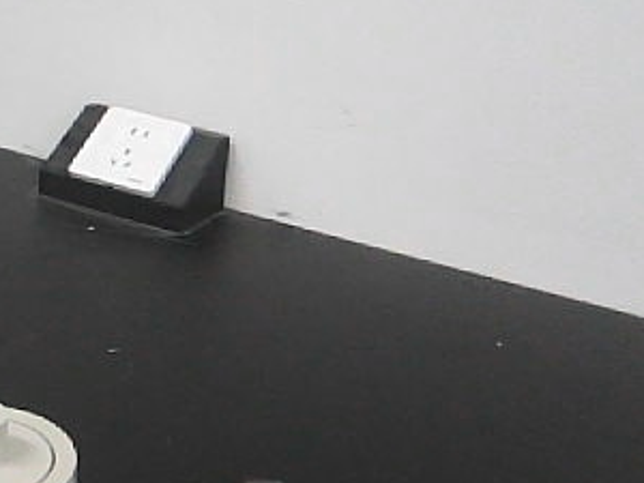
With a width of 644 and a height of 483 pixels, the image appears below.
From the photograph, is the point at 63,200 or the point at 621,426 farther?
the point at 63,200

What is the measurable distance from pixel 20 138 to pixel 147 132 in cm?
16.7

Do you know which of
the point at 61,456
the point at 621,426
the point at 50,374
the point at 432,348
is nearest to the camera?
the point at 61,456

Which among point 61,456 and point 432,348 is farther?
point 432,348

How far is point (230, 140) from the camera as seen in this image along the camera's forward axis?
3.116ft

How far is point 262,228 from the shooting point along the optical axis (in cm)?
93.3

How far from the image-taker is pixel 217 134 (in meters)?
0.94

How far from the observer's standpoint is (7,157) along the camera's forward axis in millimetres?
1008

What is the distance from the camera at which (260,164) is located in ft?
3.11

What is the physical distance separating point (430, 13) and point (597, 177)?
18.2 centimetres

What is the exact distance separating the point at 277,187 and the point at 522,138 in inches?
8.52

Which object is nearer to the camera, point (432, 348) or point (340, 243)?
point (432, 348)

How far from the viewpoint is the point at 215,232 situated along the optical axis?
0.91m

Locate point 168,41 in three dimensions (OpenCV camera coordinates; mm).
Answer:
(-136, -177, 941)

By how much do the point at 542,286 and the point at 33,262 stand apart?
413 millimetres

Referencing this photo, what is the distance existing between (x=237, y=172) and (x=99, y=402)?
37.2 cm

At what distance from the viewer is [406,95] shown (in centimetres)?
88.3

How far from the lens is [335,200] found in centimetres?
93.3

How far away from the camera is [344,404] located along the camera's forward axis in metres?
0.67

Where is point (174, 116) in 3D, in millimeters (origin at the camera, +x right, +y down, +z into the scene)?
(-134, -114, 962)

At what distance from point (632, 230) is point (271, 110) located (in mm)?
311

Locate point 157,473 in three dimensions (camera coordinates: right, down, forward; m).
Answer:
(-0.089, 0.127, 0.567)

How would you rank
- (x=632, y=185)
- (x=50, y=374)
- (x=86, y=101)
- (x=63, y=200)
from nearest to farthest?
(x=50, y=374) → (x=632, y=185) → (x=63, y=200) → (x=86, y=101)
